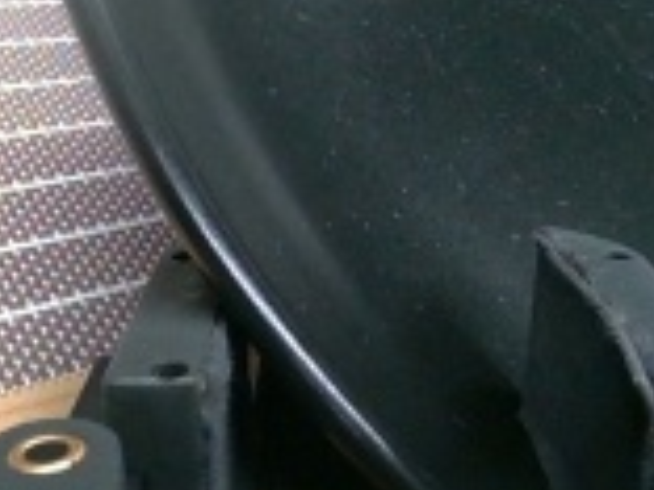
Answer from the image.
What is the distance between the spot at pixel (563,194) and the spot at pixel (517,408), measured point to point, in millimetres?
Around 47 millimetres.
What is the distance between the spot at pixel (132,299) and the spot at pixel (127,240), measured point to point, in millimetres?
Around 13 millimetres.
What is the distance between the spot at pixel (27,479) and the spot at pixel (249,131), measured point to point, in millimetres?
Around 46 millimetres.
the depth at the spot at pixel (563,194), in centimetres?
Roughly 13.8 centimetres.
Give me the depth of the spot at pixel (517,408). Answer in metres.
0.101 metres from the camera.
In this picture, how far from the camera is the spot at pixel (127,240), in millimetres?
Roughly 156 millimetres.
